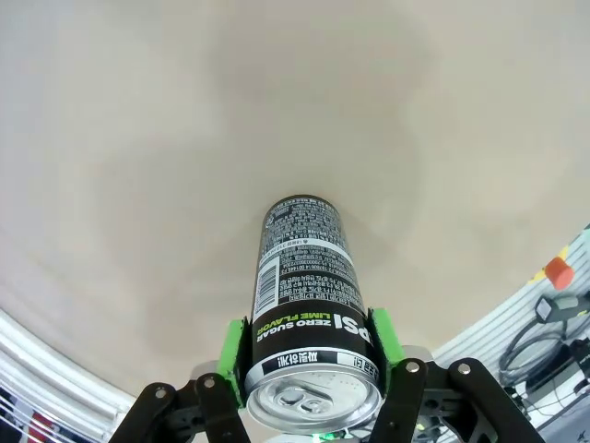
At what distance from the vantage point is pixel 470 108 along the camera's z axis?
194mm

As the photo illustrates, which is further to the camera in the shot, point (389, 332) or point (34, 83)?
point (34, 83)

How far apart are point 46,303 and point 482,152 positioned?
413mm

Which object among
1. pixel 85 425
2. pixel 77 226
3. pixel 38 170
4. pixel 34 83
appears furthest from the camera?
pixel 85 425

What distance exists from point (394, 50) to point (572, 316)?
2.145 feet

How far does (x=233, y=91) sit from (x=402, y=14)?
11.2 centimetres

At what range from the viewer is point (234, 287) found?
0.262 meters

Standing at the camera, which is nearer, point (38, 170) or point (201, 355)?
point (38, 170)

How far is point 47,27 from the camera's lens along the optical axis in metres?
0.147

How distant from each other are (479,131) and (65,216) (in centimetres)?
31.5

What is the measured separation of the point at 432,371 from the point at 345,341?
0.107 ft

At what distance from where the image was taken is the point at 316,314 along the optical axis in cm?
11.6

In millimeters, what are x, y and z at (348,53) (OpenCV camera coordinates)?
(31, -101, 176)

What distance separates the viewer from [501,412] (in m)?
0.074

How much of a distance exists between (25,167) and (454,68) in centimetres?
31.6

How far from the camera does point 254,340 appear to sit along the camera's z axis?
0.118m

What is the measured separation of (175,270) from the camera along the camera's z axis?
0.251m

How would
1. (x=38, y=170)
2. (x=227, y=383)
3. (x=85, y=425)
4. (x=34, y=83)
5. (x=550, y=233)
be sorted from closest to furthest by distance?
(x=227, y=383), (x=34, y=83), (x=38, y=170), (x=550, y=233), (x=85, y=425)

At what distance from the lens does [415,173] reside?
0.218 m

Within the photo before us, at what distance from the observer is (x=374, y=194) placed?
22.5 centimetres

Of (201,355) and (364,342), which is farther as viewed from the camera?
(201,355)

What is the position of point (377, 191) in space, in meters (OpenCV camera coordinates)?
(0.056, -0.024, 0.224)

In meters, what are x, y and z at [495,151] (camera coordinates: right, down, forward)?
(0.146, -0.055, 0.211)
